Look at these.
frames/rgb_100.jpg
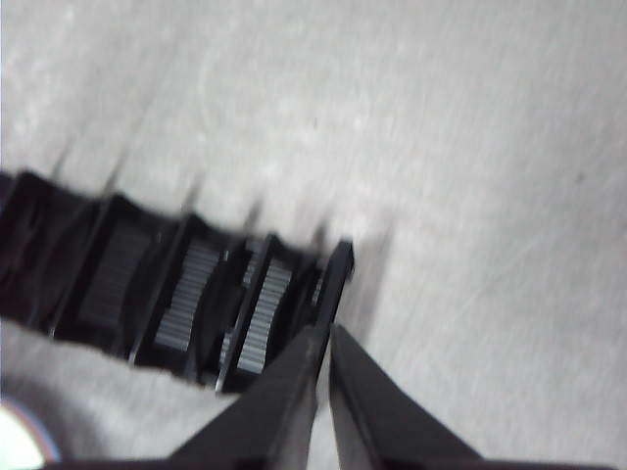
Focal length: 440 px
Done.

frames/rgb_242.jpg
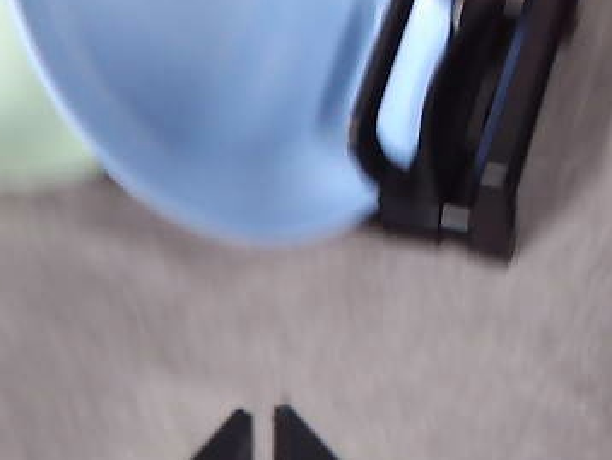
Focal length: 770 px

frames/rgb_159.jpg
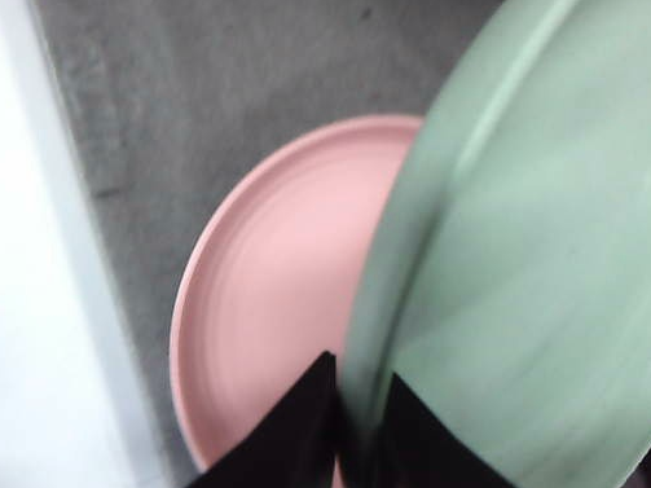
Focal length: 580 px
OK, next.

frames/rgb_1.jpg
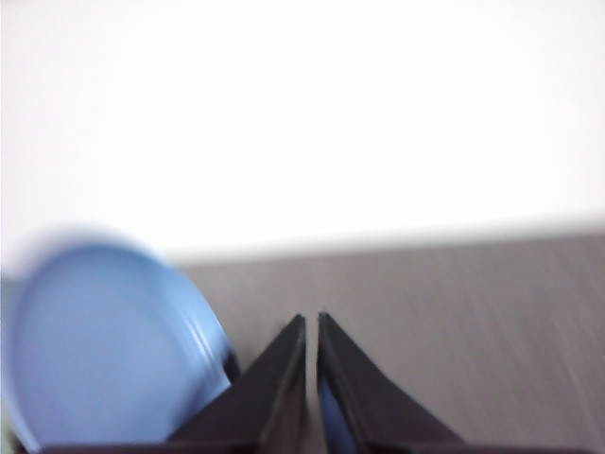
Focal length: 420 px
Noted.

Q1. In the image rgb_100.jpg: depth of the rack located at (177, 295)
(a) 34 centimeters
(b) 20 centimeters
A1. a

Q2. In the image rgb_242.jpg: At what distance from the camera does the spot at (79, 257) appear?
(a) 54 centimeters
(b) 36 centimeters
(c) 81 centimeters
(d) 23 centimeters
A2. b

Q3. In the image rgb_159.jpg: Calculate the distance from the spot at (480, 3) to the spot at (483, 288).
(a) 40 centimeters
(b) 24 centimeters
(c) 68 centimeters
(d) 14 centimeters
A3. b

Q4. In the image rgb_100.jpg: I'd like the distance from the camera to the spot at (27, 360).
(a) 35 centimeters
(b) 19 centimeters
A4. a

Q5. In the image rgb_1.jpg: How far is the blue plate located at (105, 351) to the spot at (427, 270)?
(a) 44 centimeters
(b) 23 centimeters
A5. a

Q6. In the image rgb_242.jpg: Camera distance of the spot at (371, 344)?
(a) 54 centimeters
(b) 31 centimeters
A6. b

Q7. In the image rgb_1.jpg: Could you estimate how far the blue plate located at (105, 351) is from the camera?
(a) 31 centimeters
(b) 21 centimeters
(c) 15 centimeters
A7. a

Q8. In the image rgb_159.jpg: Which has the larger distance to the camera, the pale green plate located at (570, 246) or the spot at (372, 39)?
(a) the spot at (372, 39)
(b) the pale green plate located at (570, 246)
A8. a

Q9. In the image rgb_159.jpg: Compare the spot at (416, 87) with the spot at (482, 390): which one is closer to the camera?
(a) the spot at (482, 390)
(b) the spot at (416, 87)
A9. a

